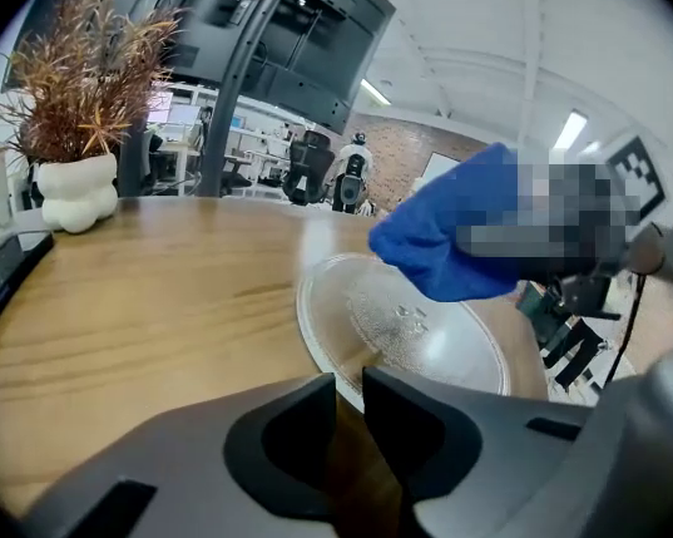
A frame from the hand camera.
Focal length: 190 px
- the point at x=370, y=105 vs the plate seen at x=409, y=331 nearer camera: the plate seen at x=409, y=331
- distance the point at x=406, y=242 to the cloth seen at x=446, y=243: 4 cm
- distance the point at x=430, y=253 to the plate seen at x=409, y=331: 8 cm
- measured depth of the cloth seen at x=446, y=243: 15 cm
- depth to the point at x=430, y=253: 16 cm
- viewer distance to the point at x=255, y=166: 254 cm
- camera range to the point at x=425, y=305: 23 cm
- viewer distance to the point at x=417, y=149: 332 cm
